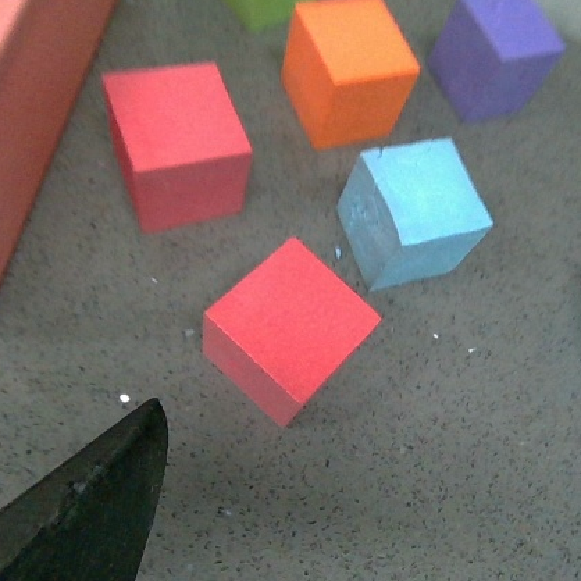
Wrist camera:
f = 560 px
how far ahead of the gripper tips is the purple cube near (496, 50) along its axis Approx. 32.2 centimetres
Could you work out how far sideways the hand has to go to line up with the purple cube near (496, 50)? Right 9.1 centimetres
